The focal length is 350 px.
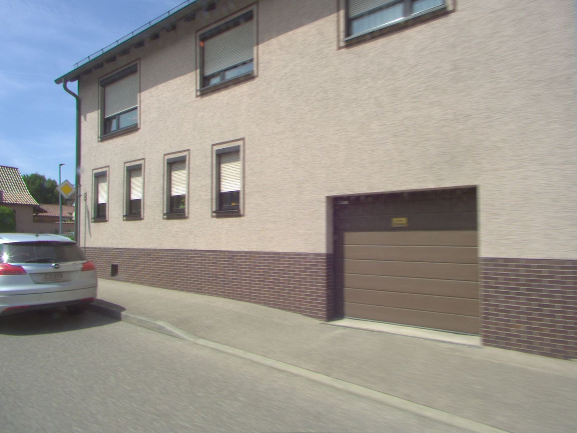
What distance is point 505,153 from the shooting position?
4.72 m

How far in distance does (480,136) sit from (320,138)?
103 inches

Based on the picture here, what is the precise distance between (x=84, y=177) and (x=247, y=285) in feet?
24.7

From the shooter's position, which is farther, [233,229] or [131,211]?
[131,211]

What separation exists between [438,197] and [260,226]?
341 centimetres

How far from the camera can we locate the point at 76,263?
6023 mm

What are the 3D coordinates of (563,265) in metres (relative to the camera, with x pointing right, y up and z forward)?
(3.43, -0.59, 4.31)

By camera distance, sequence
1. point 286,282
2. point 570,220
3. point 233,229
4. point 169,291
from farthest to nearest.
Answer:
point 169,291, point 233,229, point 286,282, point 570,220

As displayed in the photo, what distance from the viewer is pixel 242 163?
7.57 meters

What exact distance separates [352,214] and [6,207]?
31.4 m

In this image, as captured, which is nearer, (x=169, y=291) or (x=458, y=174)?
(x=458, y=174)

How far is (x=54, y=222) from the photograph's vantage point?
107 feet

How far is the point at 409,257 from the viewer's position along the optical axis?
572 cm

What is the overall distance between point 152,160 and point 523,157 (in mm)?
8272

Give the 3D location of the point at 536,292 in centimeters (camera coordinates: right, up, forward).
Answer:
(317, -94, 441)

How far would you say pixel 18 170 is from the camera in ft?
108

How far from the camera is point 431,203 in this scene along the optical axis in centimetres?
558

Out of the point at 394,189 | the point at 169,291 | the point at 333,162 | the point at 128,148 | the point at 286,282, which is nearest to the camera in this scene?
the point at 394,189

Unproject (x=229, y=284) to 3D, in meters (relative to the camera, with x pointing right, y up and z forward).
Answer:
(-1.26, -1.41, 7.62)

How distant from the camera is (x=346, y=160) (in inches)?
241

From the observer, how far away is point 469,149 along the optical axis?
5.00 m

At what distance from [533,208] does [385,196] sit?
2.11 m

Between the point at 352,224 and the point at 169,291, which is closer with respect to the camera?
the point at 352,224
